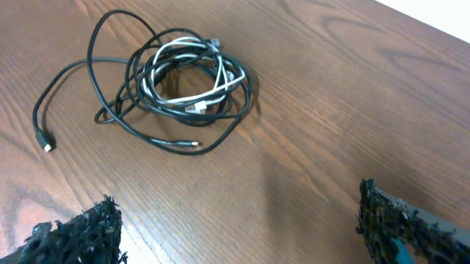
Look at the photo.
* **forward distance from the fingertips along the gripper's pointing direction to the small plug @ (41,136):** 18.0 cm
* **lateral move to align with the small plug @ (41,136):** 23.0 cm to the left
